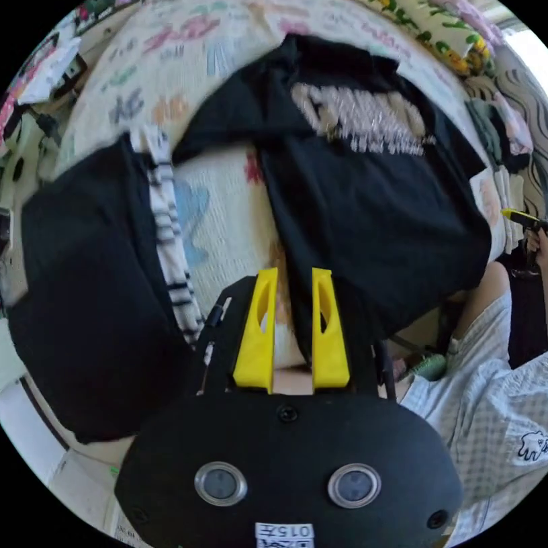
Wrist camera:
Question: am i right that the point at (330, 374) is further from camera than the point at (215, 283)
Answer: No

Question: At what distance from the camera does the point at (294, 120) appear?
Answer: 21.1 cm

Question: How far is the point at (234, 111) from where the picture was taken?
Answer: 19.5 cm

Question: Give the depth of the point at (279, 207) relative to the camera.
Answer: 24.0 cm

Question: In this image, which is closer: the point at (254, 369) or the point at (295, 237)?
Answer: The point at (254, 369)

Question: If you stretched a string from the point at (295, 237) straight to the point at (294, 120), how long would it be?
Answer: 17.0 cm

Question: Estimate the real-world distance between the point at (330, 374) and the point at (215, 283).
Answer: 20.6 cm

